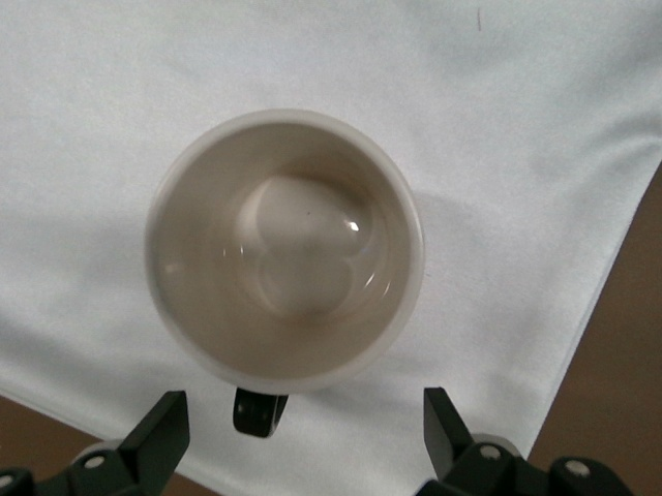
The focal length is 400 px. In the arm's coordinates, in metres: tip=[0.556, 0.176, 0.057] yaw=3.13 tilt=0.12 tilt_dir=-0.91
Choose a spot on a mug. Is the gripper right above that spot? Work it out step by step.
Mug: at (283, 259)
Spot straight below the gripper: (319, 358)
Gap right in the image ~ -0.018 m
Gap up in the image ~ 0.054 m
Image right, in the arm's axes = (cos(yaw), sin(yaw)) = (cos(3.13), sin(3.13)) = (-1.000, 0.012)
Image up, in the arm's axes = (-sin(yaw), cos(yaw)) = (-0.012, -1.000)
Move = gap right * image right + gap up * image up = -0.018 * (-1.000, 0.012) + 0.054 * (-0.012, -1.000) = (0.017, -0.054) m
Goal = tip + move = (0.556, 0.176) + (0.017, -0.054) = (0.573, 0.122) m
Length of the move = sqrt(0.017**2 + (-0.054)**2) = 0.057 m
Lined up (within 0.02 m)? 0.057 >= 0.02, so no
